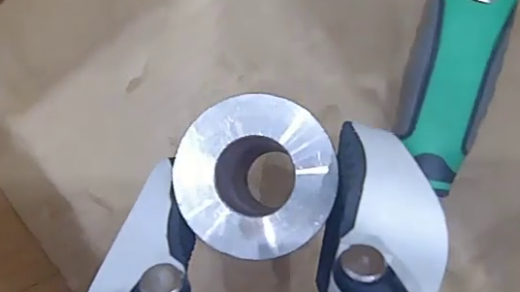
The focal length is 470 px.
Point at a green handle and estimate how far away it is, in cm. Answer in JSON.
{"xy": [472, 1], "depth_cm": 15.7}
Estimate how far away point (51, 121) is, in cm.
19.5
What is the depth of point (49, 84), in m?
0.194
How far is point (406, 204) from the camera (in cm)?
9.5
